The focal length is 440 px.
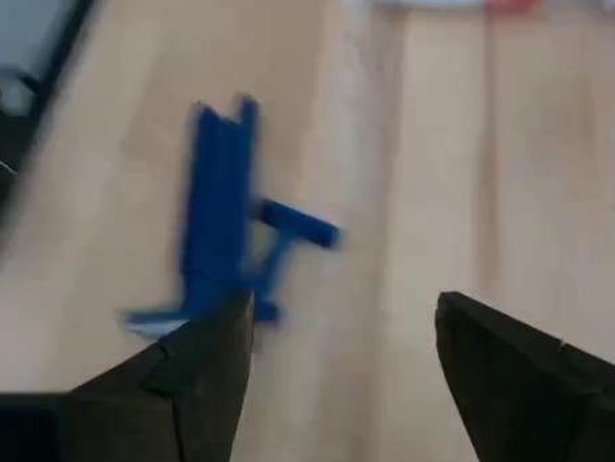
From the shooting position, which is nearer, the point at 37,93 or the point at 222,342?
the point at 222,342

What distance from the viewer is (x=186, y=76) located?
0.233 m

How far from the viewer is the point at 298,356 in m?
0.178

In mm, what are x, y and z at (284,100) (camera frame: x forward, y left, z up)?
(224, 12, 67)

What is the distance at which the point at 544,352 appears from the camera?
0.233 ft

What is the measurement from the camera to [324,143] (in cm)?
21.3

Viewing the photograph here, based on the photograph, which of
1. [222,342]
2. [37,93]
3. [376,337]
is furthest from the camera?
[37,93]

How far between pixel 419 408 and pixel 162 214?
0.140 metres

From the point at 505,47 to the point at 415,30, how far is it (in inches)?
1.88

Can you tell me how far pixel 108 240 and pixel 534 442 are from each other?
0.614 feet

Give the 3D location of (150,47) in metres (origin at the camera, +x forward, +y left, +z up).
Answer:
(0.241, 0.088, 0.103)

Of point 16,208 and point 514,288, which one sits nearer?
point 514,288

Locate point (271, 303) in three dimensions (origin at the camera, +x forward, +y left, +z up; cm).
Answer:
(18.4, 1.5, -3.1)

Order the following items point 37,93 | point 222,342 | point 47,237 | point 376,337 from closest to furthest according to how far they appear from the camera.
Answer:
point 222,342
point 376,337
point 47,237
point 37,93

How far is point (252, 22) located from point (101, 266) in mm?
155

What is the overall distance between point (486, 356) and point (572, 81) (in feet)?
0.649

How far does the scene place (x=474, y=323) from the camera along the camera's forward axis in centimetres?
8.5

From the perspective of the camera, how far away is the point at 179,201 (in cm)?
20.6

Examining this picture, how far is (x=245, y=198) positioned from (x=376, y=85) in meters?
0.092

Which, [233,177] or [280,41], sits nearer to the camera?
[233,177]

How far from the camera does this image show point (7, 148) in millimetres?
202

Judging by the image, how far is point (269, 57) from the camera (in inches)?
9.22

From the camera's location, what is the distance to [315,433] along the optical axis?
0.552 feet
